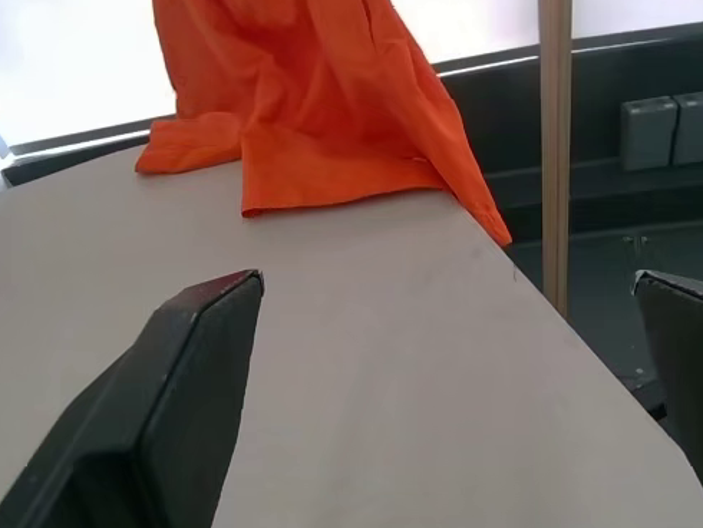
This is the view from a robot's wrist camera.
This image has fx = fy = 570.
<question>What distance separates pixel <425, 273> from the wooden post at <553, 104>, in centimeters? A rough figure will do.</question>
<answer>~44cm.</answer>
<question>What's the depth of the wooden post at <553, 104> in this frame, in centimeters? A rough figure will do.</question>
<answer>~68cm.</answer>
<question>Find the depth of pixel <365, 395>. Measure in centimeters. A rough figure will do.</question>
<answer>~29cm.</answer>
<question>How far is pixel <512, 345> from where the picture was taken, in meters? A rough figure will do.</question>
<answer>~0.29m.</answer>
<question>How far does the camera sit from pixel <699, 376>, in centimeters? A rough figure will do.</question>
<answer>~8cm.</answer>
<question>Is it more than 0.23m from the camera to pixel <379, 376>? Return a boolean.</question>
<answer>True</answer>
